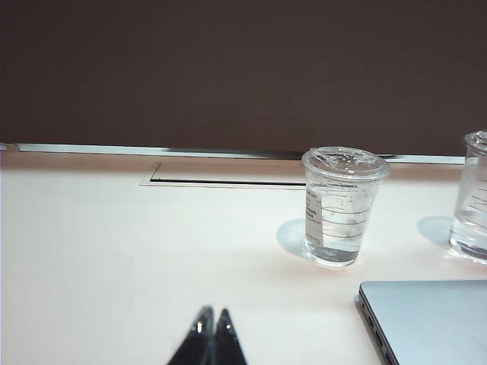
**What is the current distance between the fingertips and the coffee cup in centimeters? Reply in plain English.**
Distance from the fingertips to the coffee cup: 30 centimeters.

